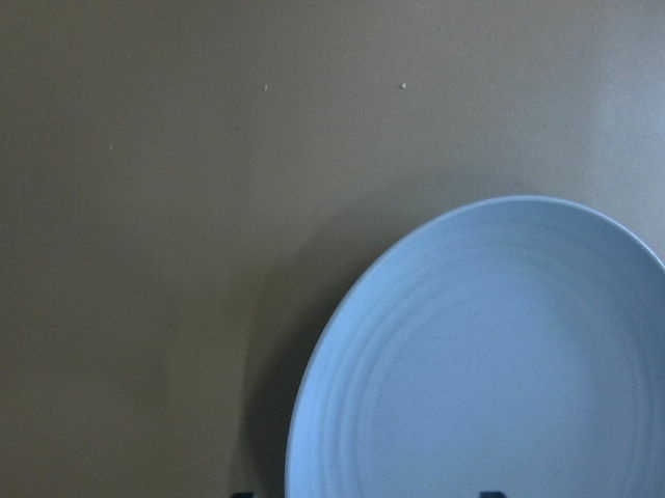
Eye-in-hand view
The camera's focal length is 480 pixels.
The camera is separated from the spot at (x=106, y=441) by 191 mm.
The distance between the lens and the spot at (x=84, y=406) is 189 mm.
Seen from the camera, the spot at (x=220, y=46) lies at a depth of 207 mm.
